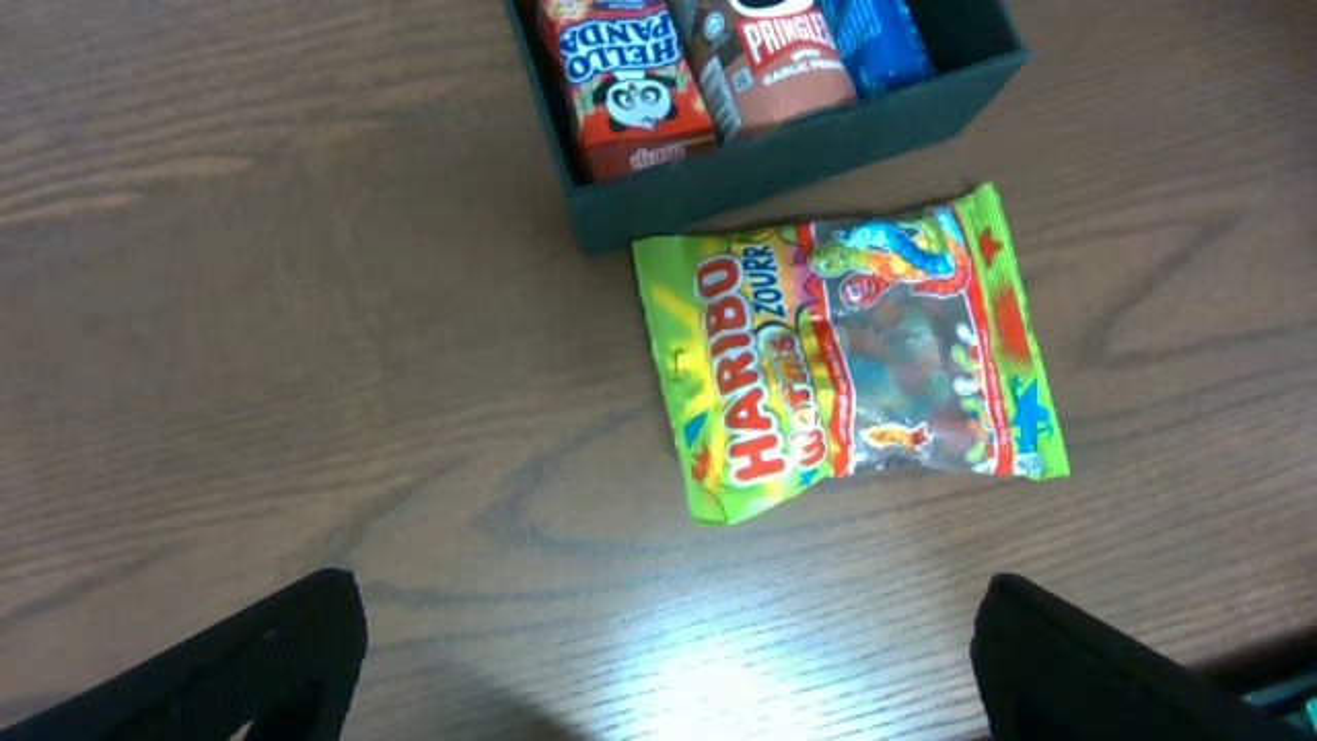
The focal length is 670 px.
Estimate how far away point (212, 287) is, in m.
0.34
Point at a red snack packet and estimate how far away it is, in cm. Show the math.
Pixel: (643, 120)
Endpoints: (568, 93), (682, 55)
Size in pixels = √((682 − 568)² + (93 − 55)²) = 120 px
Physical size ≈ 5.4 cm
Depth = focal length × physical size ÷ size in pixels = 670 × 5.4 ÷ 120 = 30.2 cm
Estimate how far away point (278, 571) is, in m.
0.33
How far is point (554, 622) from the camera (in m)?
0.32
